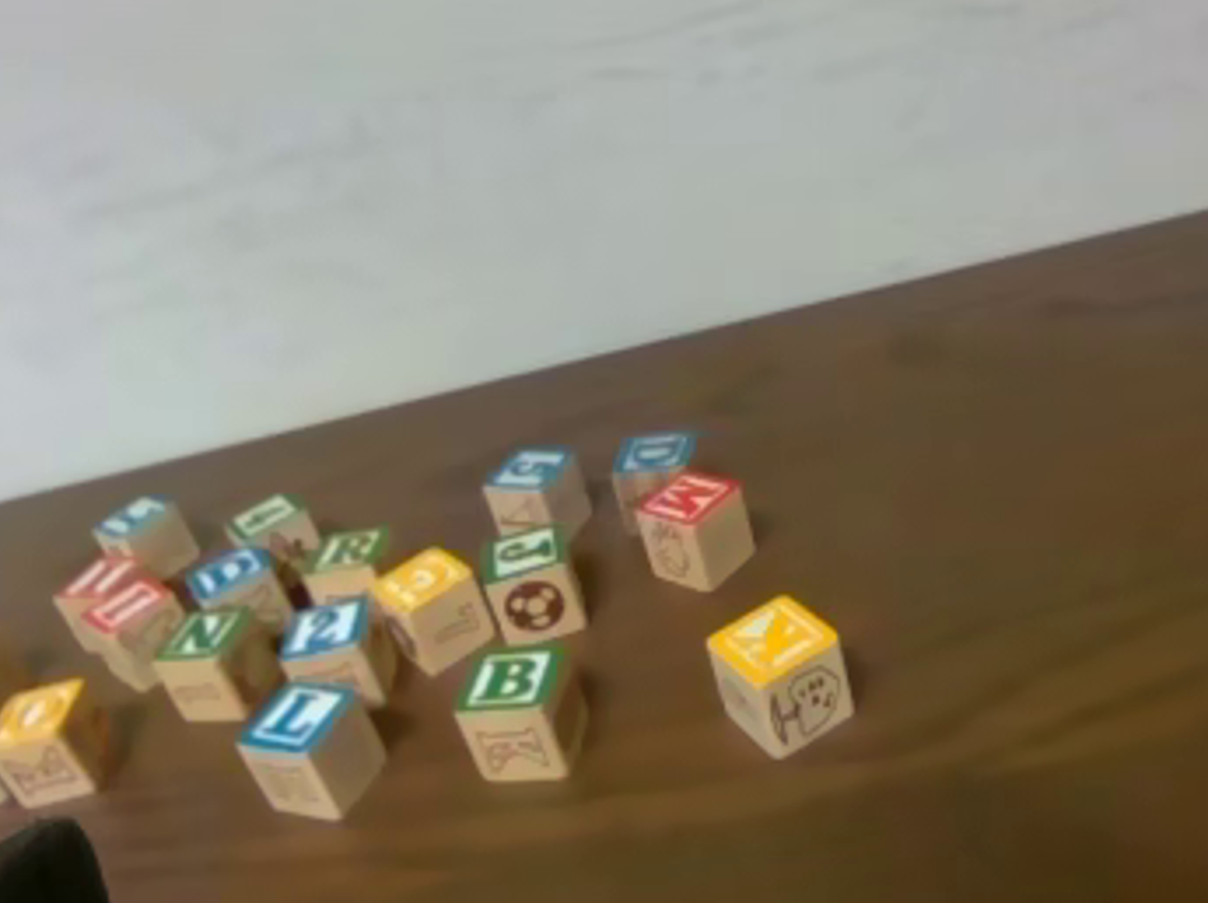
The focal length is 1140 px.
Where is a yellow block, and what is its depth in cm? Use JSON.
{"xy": [782, 631], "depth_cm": 33.3}
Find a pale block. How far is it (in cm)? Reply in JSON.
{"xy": [695, 530], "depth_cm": 40.1}
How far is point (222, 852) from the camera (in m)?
0.360
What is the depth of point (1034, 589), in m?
0.369
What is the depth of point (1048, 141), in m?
0.569
